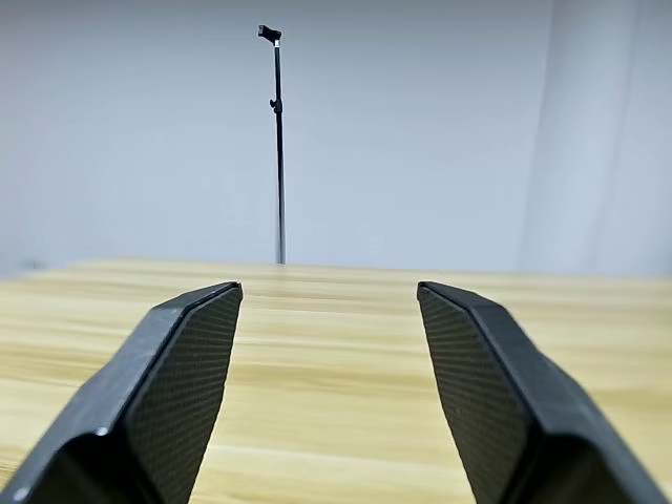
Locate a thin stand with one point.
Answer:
(278, 147)

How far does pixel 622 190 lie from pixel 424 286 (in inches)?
58.98

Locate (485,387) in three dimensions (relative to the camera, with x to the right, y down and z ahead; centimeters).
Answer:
(2.9, 2.3, 6.2)

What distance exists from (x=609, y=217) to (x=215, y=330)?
1541 mm

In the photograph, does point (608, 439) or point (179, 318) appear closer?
point (608, 439)

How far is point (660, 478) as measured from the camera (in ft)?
0.73

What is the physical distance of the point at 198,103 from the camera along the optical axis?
1.18m

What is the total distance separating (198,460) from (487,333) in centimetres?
7.1

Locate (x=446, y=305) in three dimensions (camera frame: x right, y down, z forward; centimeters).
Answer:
(2.8, 0.9, 7.9)

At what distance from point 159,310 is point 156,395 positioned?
0.067 ft

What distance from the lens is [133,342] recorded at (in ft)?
0.20

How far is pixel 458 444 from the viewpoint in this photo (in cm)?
7.5

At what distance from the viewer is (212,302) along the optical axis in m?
0.08

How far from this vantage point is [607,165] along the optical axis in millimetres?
1134

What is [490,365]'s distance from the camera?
0.06 m

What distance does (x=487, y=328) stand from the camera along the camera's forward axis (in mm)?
65
